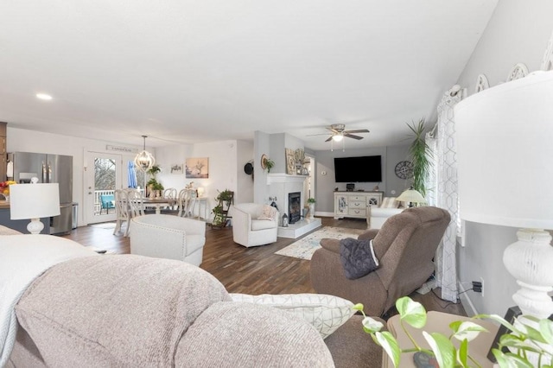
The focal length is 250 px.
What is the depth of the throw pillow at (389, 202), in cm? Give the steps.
Endpoints: (381, 203), (399, 203)
True size ~ 36.0 cm
Size in pixels = 399 - 381 = 18 px
Depth = focal length * true size / size in pixels = 250 * 36.0 / 18 = 500.0 cm
